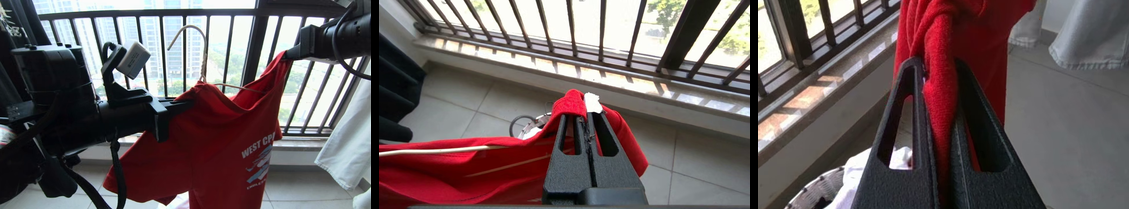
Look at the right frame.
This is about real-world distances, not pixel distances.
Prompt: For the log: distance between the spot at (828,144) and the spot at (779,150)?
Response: 21.2 cm

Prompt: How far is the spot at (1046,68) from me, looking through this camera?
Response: 151.8 cm

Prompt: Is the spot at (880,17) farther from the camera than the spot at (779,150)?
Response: yep

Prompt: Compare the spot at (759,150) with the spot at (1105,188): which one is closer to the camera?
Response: the spot at (759,150)

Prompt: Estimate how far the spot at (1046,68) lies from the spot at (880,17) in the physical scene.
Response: 73.9 cm

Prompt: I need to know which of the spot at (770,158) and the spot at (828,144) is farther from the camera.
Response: the spot at (828,144)

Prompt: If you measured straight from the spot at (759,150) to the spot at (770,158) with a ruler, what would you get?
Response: 5.0 cm

